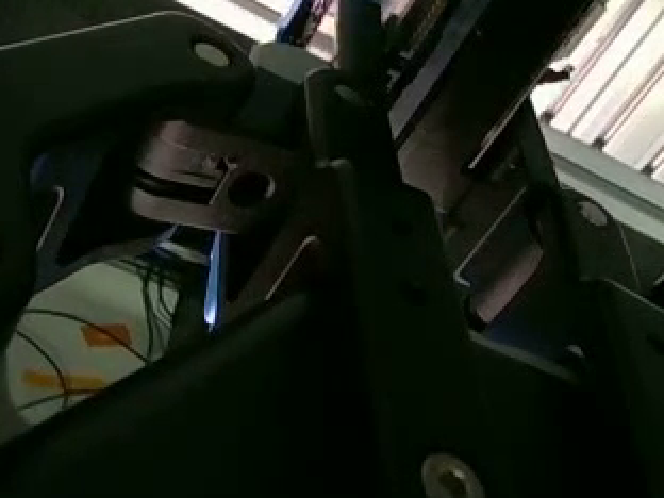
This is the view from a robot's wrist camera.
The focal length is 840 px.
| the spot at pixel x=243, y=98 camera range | 4 in |
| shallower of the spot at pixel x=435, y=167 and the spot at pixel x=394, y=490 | the spot at pixel x=394, y=490 |
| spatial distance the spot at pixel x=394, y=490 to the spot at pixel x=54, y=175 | 2 in |
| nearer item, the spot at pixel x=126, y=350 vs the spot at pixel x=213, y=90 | the spot at pixel x=213, y=90 |
